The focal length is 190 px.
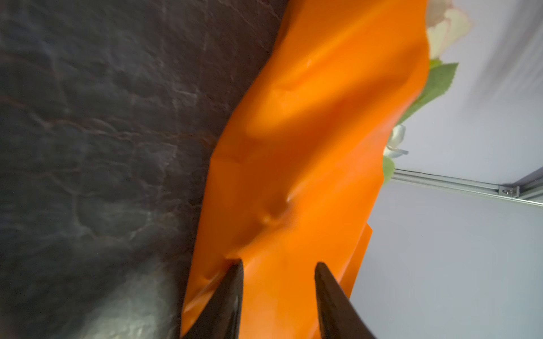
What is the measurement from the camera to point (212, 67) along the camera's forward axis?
95mm

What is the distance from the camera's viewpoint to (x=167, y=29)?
76mm

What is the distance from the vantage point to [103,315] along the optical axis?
0.242 ft

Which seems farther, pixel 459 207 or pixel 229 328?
pixel 459 207

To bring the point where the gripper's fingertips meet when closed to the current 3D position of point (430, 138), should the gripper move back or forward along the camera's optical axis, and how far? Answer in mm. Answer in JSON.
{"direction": "forward", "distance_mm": 361}

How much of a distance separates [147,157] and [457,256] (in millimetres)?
823

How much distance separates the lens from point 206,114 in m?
0.097

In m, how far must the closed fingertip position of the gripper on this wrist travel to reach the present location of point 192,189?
0.057

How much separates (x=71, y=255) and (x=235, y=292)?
0.057 metres

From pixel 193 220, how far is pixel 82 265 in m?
0.042

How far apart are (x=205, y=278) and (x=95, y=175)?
0.205 feet

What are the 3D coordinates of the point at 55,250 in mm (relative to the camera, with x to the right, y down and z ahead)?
(-69, 25, 60)

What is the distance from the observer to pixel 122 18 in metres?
0.065

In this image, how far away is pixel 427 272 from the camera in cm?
59.8

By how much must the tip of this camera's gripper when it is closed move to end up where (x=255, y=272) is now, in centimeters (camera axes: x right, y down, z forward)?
(-1.0, 0.6, 1.5)

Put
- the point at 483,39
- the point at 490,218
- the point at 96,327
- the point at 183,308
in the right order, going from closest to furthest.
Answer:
the point at 96,327 < the point at 183,308 < the point at 483,39 < the point at 490,218

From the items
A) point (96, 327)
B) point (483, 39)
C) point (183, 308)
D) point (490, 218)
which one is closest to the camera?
point (96, 327)

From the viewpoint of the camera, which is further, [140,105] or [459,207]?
[459,207]

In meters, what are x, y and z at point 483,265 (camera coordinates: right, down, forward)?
(0.599, 0.266, 0.545)

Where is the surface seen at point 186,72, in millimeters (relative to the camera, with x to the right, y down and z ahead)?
(-39, -39, 85)

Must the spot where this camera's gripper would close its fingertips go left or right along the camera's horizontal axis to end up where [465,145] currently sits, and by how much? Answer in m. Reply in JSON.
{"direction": "right", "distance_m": 0.438}

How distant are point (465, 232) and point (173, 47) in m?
0.832

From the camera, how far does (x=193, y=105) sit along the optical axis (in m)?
0.091

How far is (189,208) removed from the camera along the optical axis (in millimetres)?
98

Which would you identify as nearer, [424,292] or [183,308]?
[183,308]

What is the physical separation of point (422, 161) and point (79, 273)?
722mm

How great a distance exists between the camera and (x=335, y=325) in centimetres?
6.3
